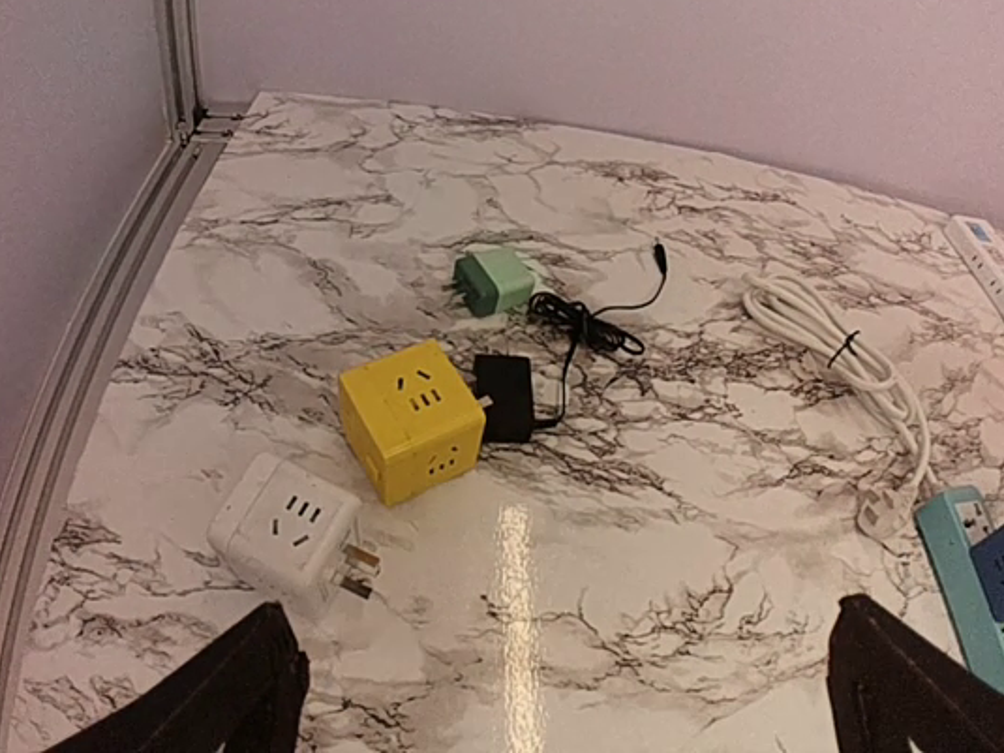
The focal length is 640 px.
Input: Would swinging the camera left bring the white socket cube at <288, 524> closer to the middle of the image?
Output: yes
Input: Suppose the picture is mirrored top-to-bottom. Is the small mint-green charger at <496, 280> then to the left or right of the white socket cube at <288, 524>?
Output: right
Input: Suppose a leash fixed at the camera lets a toy go as far as the small mint-green charger at <496, 280> at most. Could the toy get to the white socket cube at <288, 524>?
Output: yes
